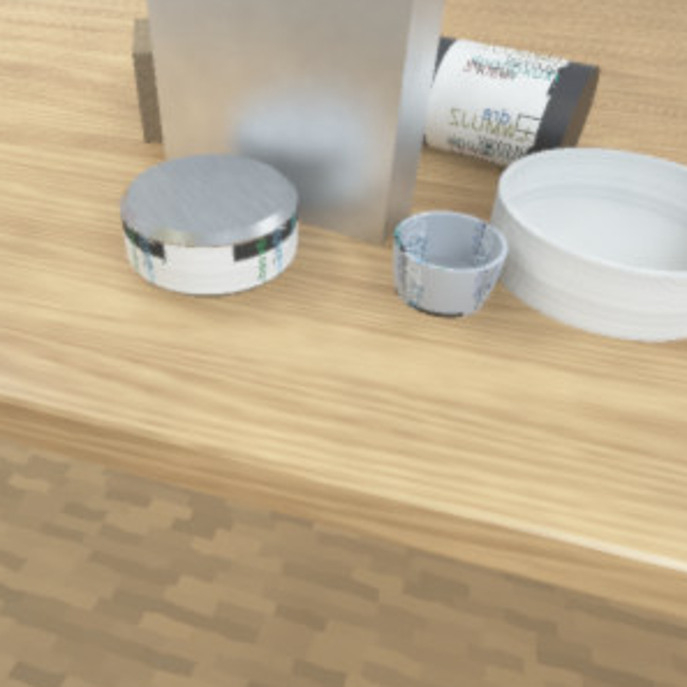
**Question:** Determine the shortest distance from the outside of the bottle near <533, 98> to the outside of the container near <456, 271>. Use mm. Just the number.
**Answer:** 94

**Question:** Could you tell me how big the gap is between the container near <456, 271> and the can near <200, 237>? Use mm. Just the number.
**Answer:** 48

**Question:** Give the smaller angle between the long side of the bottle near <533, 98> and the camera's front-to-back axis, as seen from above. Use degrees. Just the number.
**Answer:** 64

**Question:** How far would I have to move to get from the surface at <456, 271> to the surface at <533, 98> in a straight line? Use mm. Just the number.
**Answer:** 150

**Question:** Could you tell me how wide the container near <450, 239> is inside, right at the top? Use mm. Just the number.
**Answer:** 46

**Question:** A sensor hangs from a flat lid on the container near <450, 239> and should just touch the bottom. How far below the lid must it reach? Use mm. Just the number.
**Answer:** 22

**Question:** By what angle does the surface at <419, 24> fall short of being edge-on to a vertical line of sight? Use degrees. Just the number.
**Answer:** 1

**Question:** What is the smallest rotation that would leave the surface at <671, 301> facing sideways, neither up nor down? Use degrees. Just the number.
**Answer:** 2

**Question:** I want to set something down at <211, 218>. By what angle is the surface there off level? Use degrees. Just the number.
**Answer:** 0

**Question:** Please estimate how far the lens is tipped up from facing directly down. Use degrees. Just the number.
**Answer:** 49

